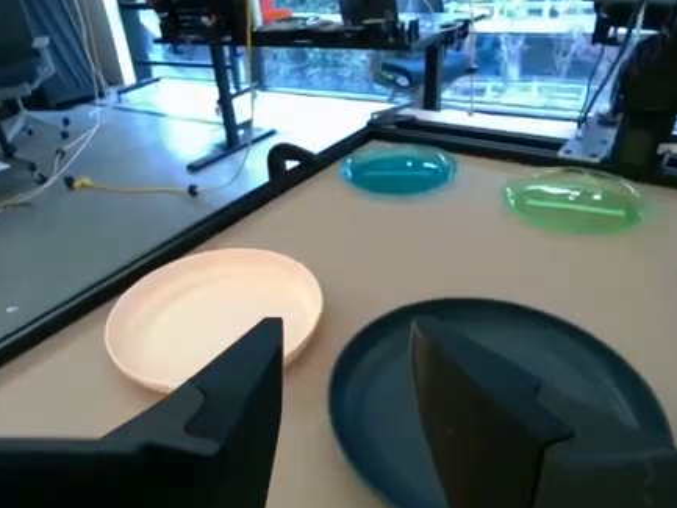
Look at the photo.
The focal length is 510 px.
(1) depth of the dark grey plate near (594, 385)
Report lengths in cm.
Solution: 34.1 cm
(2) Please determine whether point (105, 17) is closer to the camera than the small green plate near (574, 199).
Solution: no
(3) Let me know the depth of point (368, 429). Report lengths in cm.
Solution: 32.5 cm
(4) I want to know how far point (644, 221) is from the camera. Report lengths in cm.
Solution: 54.9 cm
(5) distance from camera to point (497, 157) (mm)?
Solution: 709 mm
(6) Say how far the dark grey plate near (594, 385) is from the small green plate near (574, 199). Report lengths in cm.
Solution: 30.3 cm
